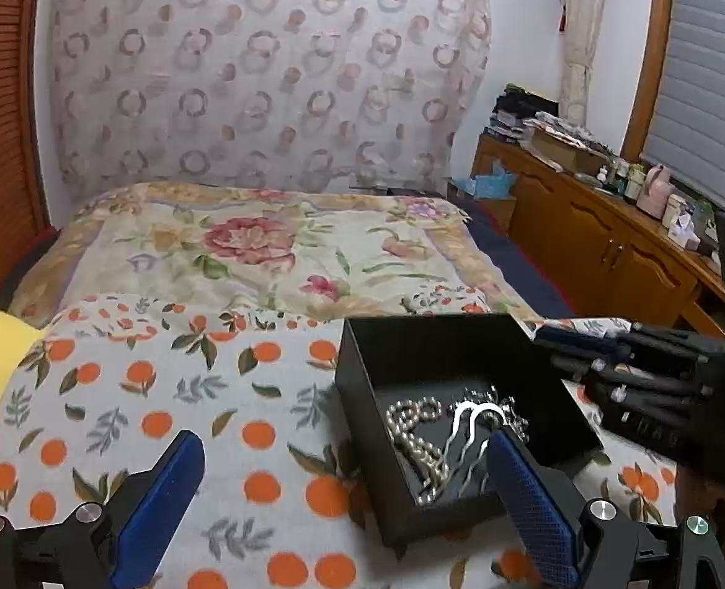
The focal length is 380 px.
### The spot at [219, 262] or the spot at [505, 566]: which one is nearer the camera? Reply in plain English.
Of the two, the spot at [219, 262] and the spot at [505, 566], the one nearest the camera is the spot at [505, 566].

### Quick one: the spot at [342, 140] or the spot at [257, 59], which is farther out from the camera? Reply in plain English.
Of the spot at [257, 59] and the spot at [342, 140], the one sitting further away is the spot at [342, 140].

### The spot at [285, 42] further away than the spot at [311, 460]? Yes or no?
yes

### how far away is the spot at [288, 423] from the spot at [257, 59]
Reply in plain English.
The real-world distance between the spot at [257, 59] and the spot at [288, 423] is approximately 187.9 centimetres.

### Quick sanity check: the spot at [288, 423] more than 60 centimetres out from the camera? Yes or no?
no

